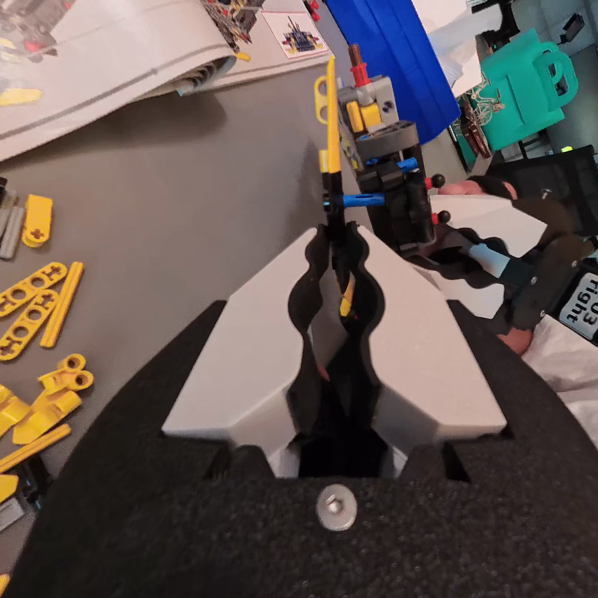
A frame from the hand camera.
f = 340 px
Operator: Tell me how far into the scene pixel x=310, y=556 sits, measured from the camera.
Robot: 48 millimetres.
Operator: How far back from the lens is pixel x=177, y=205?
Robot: 220 millimetres.
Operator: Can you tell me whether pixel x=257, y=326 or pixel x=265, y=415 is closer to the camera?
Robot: Pixel x=265, y=415.
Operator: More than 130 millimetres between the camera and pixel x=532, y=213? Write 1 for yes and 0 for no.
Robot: 1
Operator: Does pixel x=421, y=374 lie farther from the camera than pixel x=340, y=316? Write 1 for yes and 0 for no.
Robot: 0
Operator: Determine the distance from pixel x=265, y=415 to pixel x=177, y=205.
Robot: 184 millimetres.
